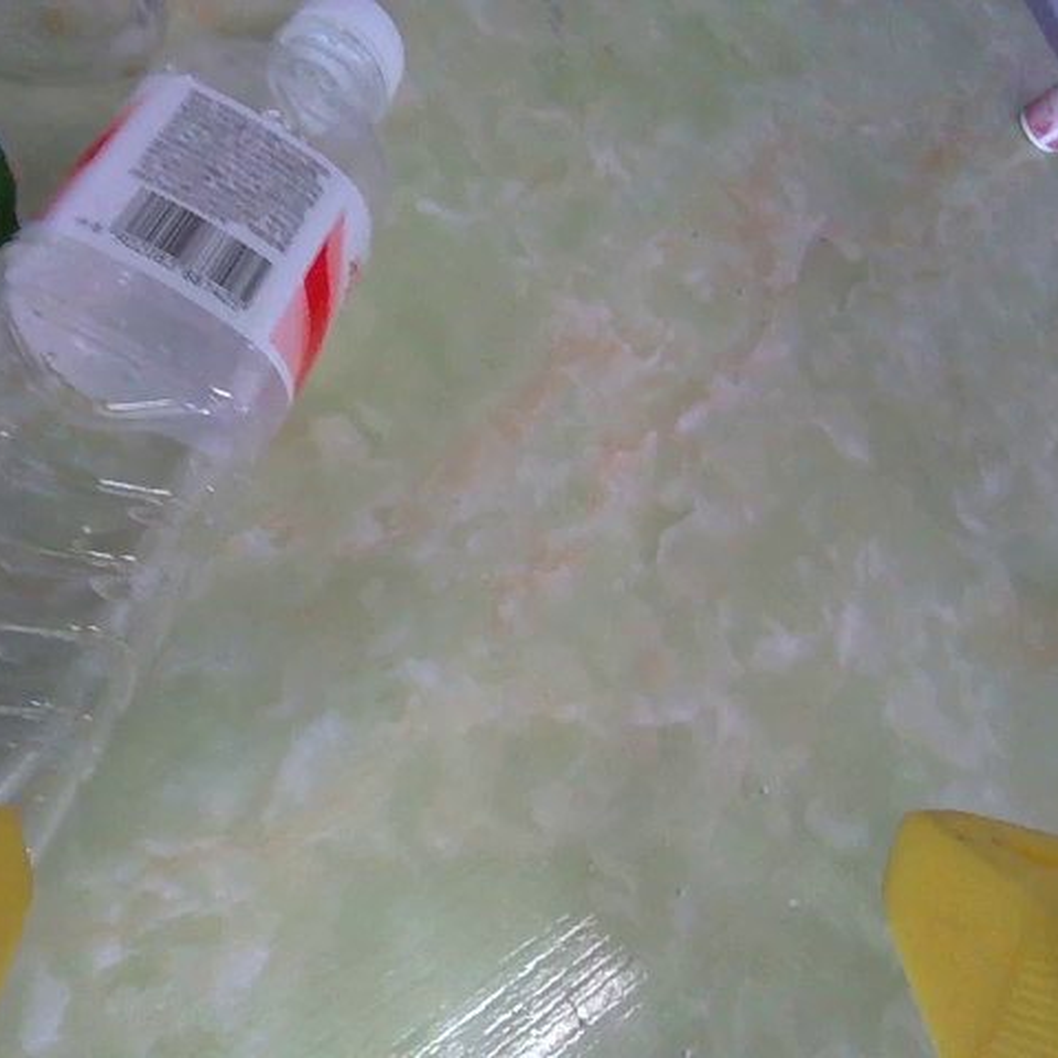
**Would a ruler show the red-white barcode label as wider than 29 millimeters? (yes/no)**
Yes

